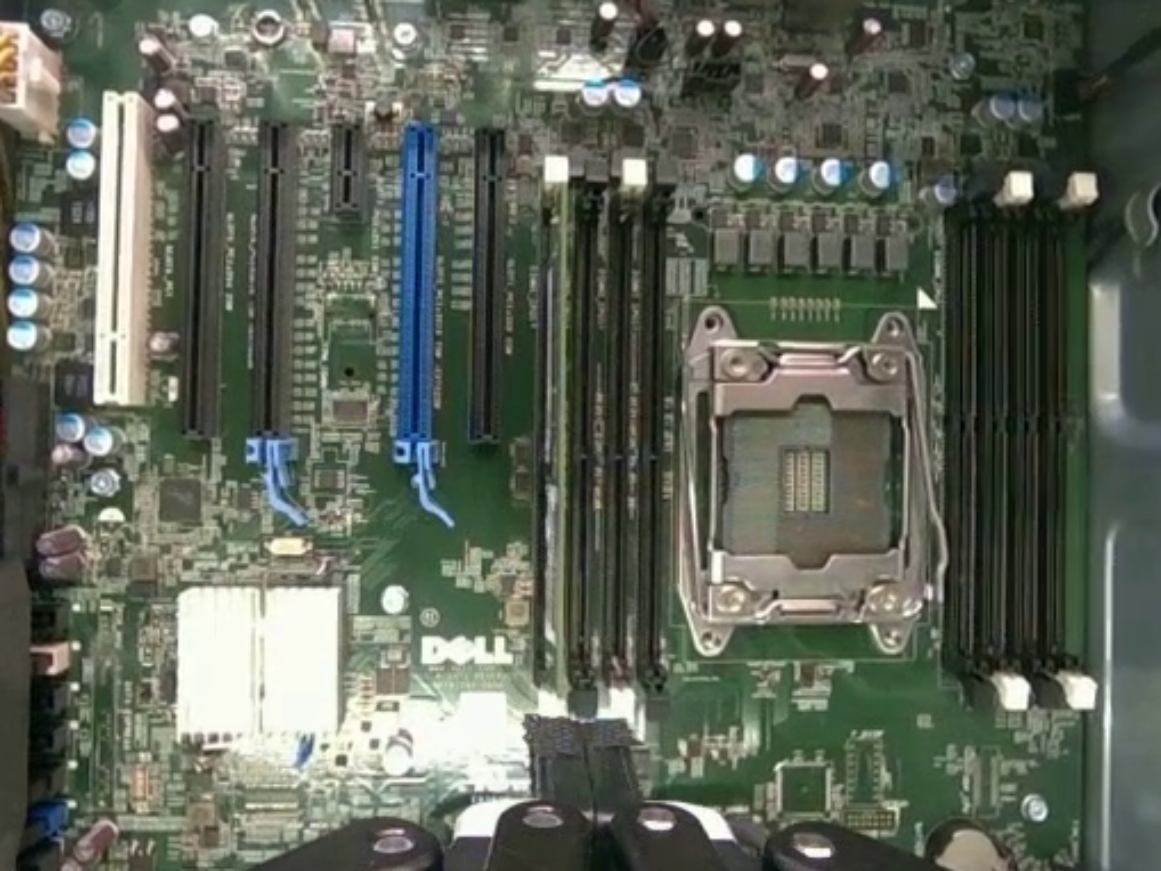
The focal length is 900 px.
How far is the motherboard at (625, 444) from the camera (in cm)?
26.9
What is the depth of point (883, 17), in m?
0.280
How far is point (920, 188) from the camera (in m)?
0.280
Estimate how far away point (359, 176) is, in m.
0.259
